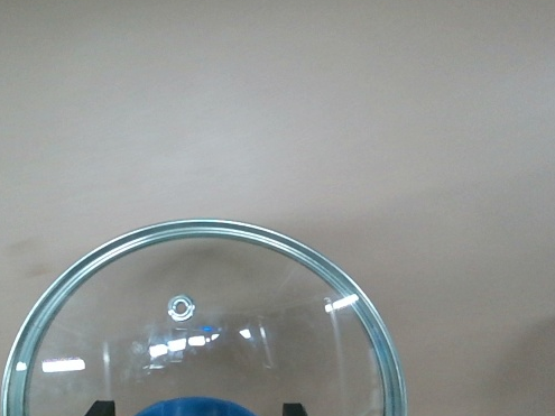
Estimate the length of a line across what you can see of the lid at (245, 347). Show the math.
True span ≈ 16.3 cm
Edge pixels: (18, 336), (396, 355)
Apparent span = sqrt((396 - 18)^2 + (355 - 336)^2) = 378 px
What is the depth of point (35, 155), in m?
0.33
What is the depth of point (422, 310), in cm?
35.5
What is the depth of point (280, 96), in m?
0.33
